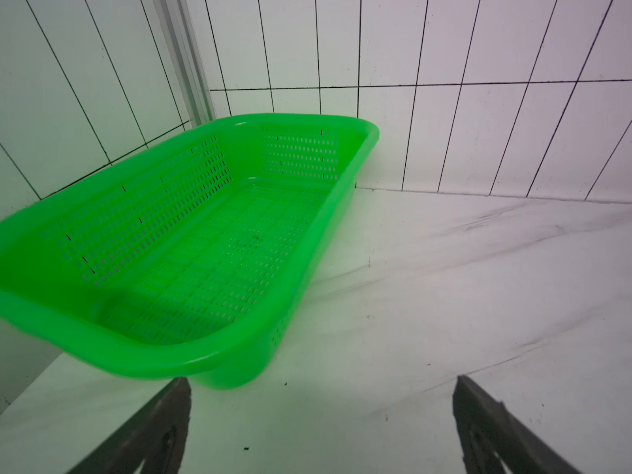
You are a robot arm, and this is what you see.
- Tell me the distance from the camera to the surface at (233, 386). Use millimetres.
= 184
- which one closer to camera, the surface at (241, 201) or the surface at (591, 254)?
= surface at (591, 254)
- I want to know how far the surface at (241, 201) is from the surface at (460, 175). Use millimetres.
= 323
